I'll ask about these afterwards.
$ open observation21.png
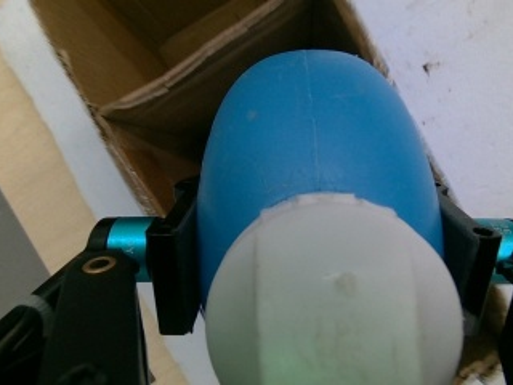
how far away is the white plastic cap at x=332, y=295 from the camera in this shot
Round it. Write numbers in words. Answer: five centimetres
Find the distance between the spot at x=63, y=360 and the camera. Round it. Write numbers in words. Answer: five centimetres
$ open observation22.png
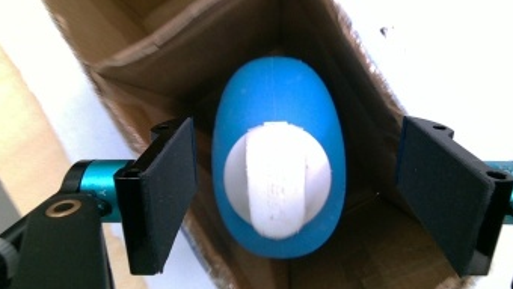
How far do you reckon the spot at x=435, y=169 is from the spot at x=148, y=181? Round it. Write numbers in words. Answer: seven centimetres
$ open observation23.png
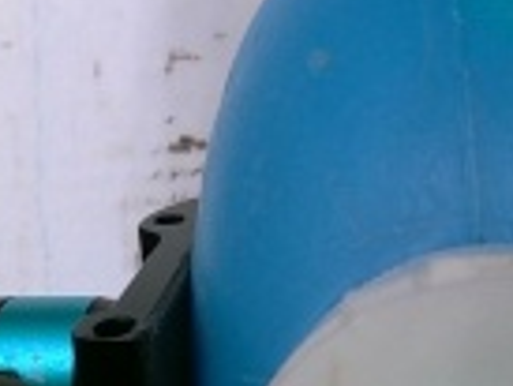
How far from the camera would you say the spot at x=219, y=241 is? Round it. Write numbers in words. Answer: nine centimetres
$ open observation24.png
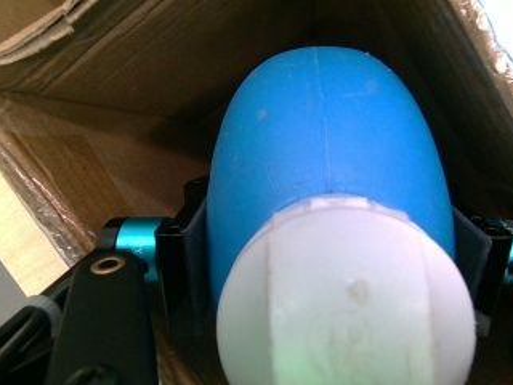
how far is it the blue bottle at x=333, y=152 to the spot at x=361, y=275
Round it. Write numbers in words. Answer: three centimetres
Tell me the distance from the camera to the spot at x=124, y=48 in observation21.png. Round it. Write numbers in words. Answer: twenty centimetres
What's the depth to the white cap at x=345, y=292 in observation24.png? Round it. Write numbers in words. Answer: five centimetres
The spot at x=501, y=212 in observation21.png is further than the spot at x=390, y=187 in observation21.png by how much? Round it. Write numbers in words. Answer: eighteen centimetres
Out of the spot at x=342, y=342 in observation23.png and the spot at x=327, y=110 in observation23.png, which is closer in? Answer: the spot at x=342, y=342 in observation23.png
